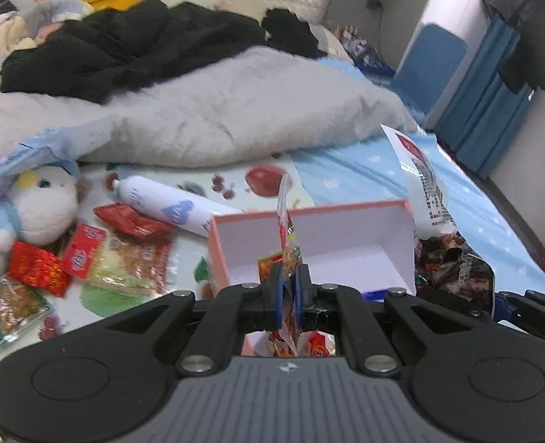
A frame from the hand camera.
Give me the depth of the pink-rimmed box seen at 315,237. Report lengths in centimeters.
48.7 cm
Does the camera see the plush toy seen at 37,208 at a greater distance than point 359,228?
No
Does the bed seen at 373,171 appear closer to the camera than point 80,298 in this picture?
No
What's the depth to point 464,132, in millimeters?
2042 mm
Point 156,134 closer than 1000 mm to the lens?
Yes
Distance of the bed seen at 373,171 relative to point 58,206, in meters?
0.675 m
